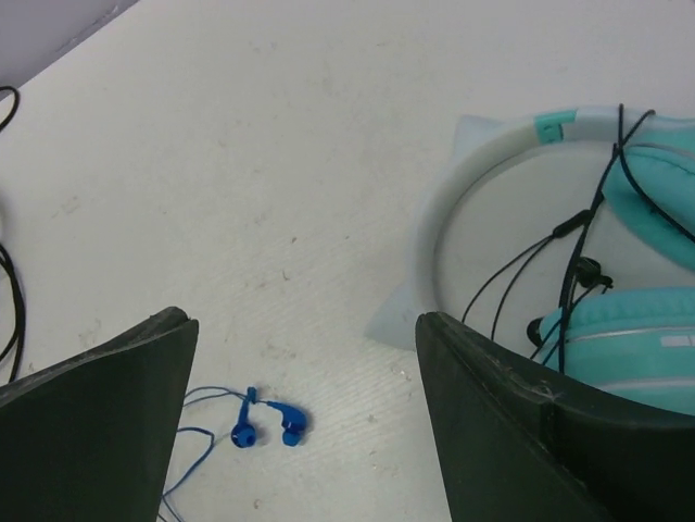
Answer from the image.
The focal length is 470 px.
[request] Before grasping the light teal headphones, does the gripper need to go left? Reply YES or NO.
[reply] NO
